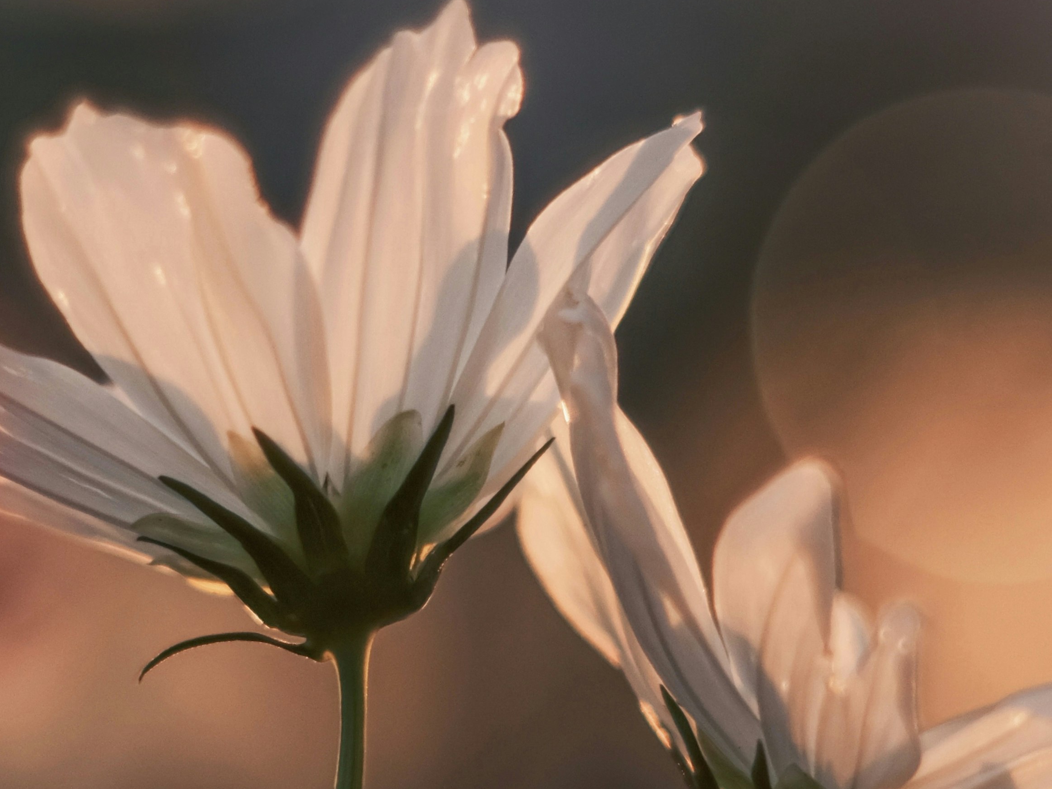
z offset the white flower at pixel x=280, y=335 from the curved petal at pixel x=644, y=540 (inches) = 1.1
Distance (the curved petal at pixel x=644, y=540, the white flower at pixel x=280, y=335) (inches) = 1.7
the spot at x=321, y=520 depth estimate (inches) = 7.4
